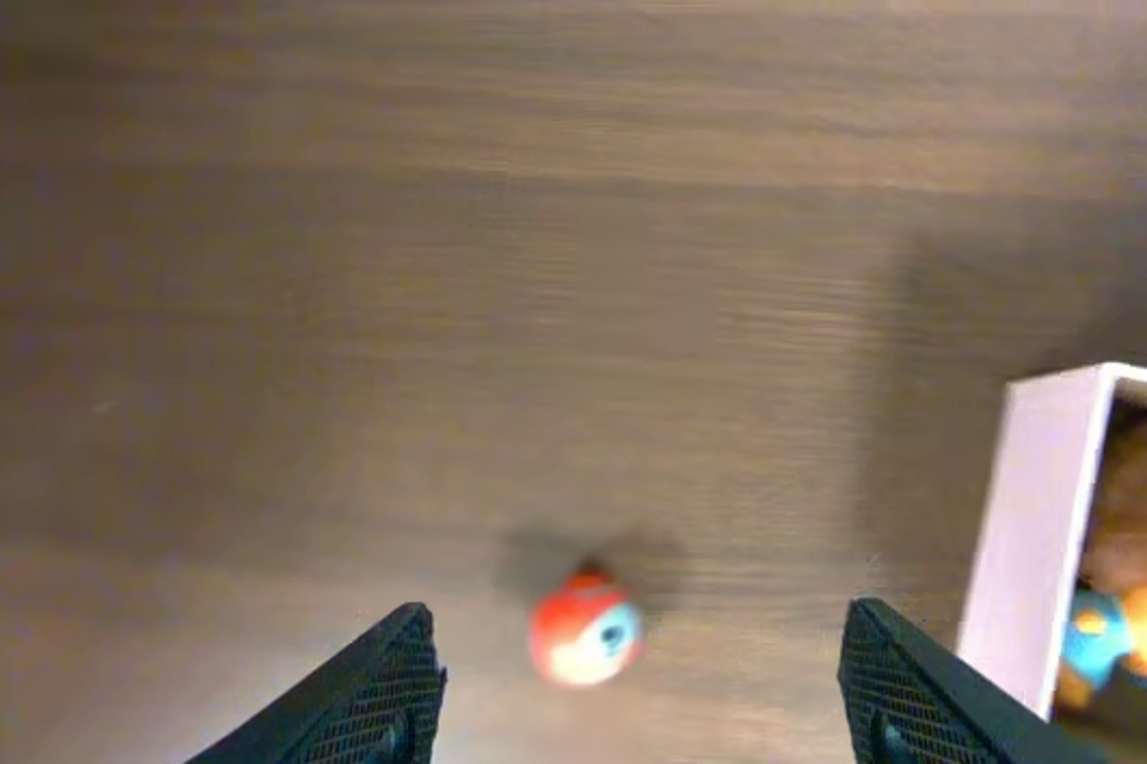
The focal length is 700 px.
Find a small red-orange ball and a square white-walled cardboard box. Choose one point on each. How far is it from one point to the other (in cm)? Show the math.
Small red-orange ball: pixel (584, 629), depth ≈ 38.1 cm
Square white-walled cardboard box: pixel (1035, 538), depth ≈ 35.2 cm
Gap across the image ≈ 23.7 cm
Depth gap = 38.1 − 35.2 = 2.9 cm
Distance = √(gap across the image² + depth gap²) = √(23.7² + 2.9²) = 23.9 cm
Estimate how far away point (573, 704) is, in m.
0.432
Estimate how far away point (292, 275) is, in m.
0.476
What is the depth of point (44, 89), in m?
0.506
